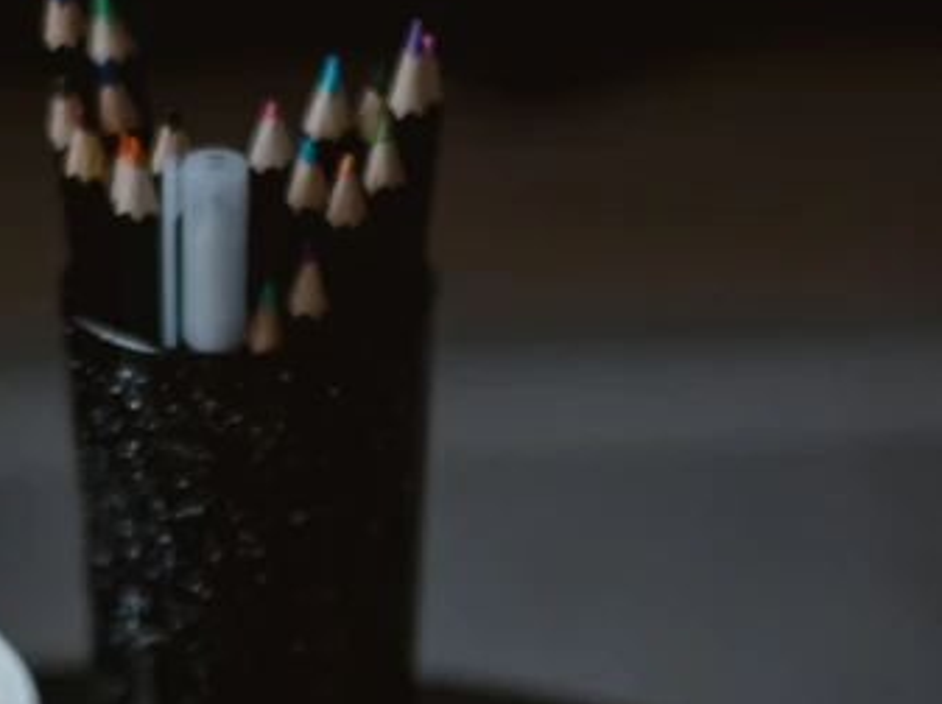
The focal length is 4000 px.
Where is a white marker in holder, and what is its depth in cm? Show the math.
Location: (213, 250)
Edge pixels: (213, 146), (213, 350)
Apparent size = 350 − 146 = 204 px
Real size ≈ 2.7 cm
Distance = focal length × real size ÷ apparent size = 4000 × 2.7 ÷ 204 = 52.9 cm
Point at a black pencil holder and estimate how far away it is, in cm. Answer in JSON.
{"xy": [261, 685], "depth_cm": 56.7}
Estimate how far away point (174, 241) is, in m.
0.541
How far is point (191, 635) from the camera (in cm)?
56.4
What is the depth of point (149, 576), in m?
0.562
